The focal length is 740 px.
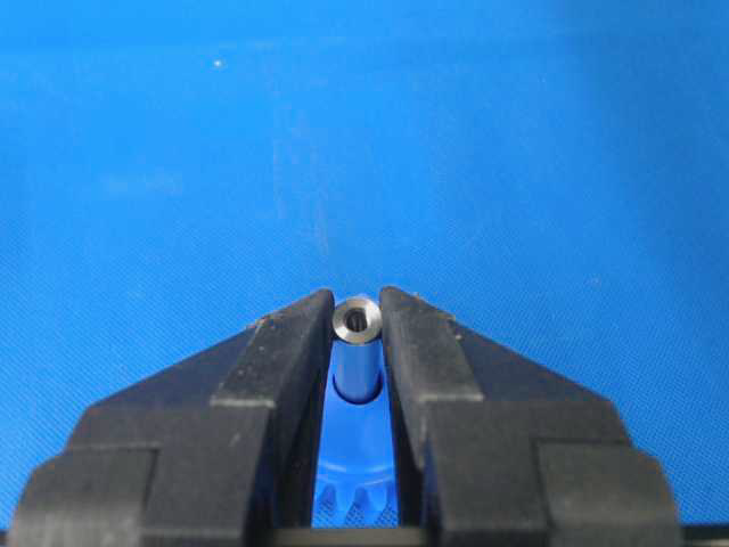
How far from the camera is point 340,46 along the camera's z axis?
0.30m

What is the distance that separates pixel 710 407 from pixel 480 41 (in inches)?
6.70

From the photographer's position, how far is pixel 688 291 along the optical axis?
0.27 metres

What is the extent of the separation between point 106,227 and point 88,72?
7.0 centimetres

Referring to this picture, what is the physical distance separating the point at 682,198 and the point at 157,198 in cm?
19.8

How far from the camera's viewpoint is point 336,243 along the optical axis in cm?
26.3

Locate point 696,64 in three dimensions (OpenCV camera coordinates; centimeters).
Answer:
(14.4, -9.4, 31.6)

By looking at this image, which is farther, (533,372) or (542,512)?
(533,372)

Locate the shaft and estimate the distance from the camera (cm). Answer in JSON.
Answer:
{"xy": [355, 320], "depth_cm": 16.2}

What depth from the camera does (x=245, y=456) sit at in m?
0.07

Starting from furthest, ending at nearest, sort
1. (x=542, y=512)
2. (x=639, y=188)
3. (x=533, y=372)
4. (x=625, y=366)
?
(x=639, y=188) > (x=625, y=366) > (x=533, y=372) > (x=542, y=512)

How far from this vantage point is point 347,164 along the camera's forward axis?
0.912ft

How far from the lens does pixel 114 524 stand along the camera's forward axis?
0.07m

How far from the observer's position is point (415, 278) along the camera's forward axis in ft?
0.85

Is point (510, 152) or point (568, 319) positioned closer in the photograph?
point (568, 319)

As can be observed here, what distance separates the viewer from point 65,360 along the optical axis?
236mm

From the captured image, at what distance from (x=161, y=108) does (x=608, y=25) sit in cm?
19.4

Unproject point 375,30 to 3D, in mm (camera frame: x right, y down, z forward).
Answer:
(6, -106, 309)
